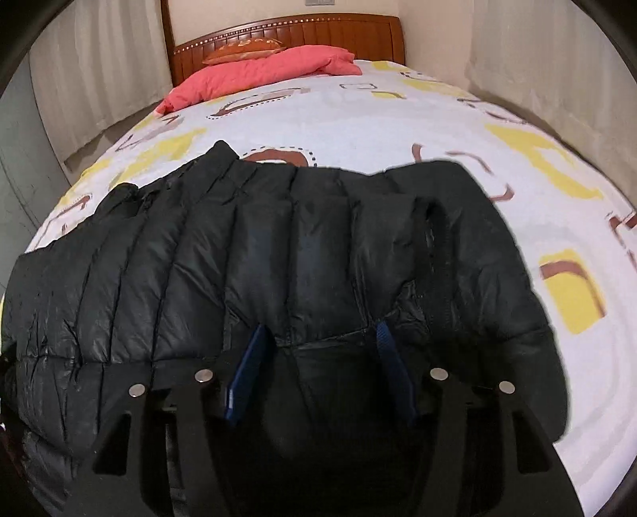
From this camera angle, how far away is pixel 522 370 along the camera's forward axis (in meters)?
0.069

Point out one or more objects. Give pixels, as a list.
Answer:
- wooden headboard (287, 29)
- orange cushion (243, 49)

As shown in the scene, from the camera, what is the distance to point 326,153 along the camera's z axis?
0.831 ft

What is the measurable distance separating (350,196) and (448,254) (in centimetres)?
7.0

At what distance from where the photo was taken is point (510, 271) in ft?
0.310

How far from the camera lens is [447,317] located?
98 mm

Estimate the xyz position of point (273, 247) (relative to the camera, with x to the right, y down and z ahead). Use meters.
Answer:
(-0.026, -0.011, 0.129)

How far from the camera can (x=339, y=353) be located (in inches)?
4.04

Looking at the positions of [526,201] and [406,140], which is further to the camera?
[406,140]

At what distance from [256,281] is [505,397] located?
116 millimetres

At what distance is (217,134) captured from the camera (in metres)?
0.352

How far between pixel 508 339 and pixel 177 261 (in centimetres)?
17.2

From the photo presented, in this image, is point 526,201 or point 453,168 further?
point 526,201

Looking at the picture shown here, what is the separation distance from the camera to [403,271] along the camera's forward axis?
0.366 ft

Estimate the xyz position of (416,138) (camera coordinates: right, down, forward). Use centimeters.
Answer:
(12.4, -17.1, 27.3)

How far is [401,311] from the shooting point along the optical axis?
106mm

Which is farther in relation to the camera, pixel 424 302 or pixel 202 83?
pixel 202 83
